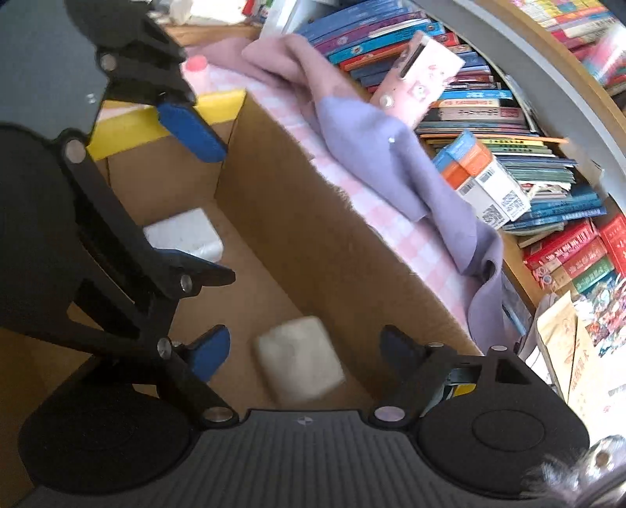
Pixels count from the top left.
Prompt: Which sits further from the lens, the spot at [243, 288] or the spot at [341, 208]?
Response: The spot at [243, 288]

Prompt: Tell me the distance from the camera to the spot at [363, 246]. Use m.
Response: 0.159 m

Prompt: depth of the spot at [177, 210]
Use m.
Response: 0.231 m

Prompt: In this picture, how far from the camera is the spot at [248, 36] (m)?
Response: 0.480 m

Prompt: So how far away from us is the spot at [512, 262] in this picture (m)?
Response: 0.371 m

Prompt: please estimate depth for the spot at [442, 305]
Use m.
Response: 0.141 m

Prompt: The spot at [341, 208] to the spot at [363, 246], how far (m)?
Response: 0.025 m

